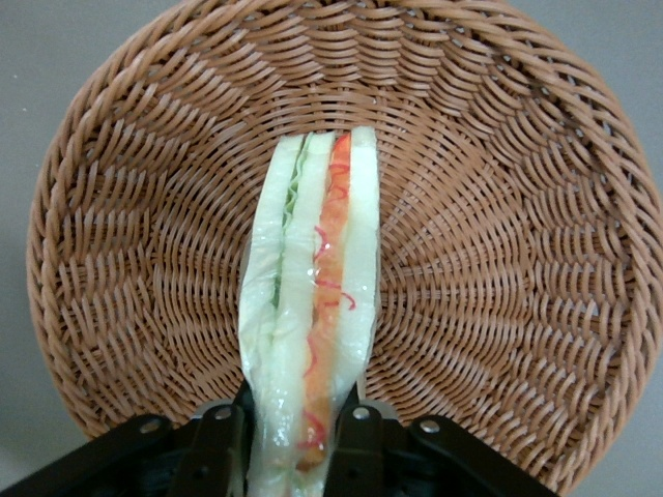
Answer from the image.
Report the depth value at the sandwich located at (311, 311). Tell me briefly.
About 0.136 metres.
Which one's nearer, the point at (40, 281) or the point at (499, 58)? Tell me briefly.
That would be the point at (499, 58).
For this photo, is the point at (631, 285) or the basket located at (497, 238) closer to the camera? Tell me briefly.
The closer one is the point at (631, 285).
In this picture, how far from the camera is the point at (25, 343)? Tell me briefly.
It's 0.258 metres away.
